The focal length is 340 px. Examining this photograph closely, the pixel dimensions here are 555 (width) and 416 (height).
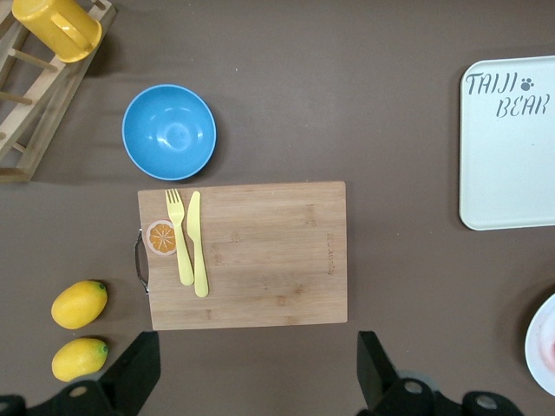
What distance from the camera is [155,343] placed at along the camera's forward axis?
146 mm

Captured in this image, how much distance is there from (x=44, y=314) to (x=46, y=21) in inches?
18.04

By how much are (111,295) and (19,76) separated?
37.4 cm

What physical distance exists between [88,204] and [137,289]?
161mm

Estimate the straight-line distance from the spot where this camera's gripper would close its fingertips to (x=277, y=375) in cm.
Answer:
48.4

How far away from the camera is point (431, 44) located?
0.517m

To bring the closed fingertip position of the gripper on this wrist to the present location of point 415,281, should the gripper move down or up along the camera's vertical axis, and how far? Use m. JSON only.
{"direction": "down", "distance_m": 0.056}

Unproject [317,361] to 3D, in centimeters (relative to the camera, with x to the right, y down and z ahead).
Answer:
(6.6, 26.4, 58.9)

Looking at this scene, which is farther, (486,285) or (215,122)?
(486,285)

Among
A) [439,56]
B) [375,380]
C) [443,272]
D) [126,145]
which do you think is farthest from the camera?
[443,272]

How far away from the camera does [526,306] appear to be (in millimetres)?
578

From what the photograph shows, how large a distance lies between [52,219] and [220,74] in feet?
1.195

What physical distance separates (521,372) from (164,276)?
0.648m

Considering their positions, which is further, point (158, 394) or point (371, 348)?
point (158, 394)

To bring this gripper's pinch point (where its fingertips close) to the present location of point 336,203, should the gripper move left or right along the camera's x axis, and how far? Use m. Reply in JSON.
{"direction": "right", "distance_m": 0.099}

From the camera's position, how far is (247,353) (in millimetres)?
585

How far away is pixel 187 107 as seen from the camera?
0.505m

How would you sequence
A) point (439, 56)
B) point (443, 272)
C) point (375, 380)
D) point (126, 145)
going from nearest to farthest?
point (375, 380) < point (126, 145) < point (439, 56) < point (443, 272)

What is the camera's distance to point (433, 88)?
0.526 meters

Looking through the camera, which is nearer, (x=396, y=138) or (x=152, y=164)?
(x=152, y=164)

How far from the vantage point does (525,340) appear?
1.924ft

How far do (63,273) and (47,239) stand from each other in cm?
6.3

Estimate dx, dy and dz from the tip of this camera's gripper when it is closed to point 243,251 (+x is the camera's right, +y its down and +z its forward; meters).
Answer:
(-0.050, 0.003, 0.383)

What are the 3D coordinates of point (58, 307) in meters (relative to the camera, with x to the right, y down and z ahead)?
(-0.342, 0.147, 0.514)

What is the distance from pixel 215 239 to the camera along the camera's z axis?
0.544m

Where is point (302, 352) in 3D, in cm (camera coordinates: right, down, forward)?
(3.8, 24.6, 58.6)

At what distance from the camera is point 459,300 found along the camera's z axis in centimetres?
57.5
